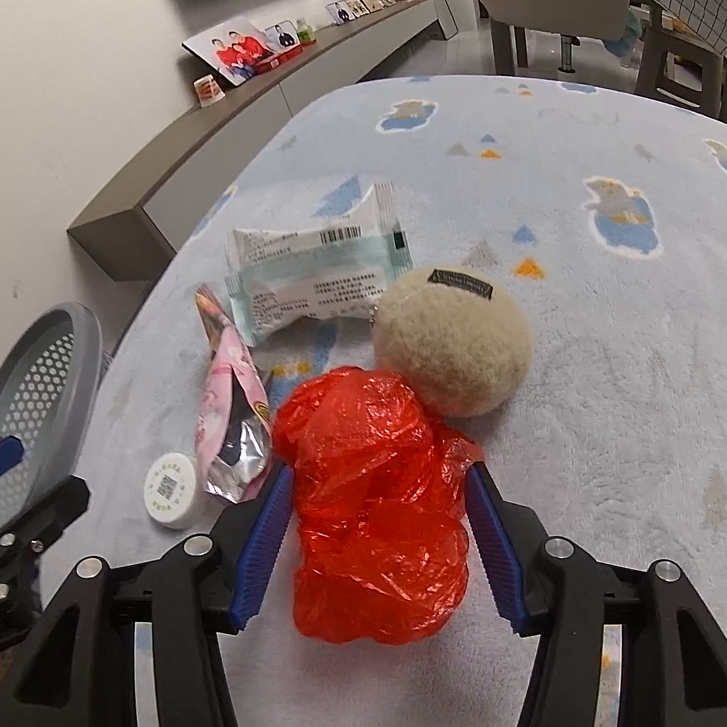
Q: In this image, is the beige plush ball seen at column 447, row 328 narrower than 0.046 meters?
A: nope
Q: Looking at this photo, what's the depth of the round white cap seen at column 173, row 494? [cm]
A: The round white cap seen at column 173, row 494 sits about 16.6 centimeters away.
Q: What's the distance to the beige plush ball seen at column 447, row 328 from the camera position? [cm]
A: Maybe 12.4 centimeters.
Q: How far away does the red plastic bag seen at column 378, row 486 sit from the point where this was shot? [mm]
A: Estimated at 109 millimeters.
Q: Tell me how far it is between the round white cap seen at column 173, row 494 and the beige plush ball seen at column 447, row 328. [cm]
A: About 15.1 centimeters.
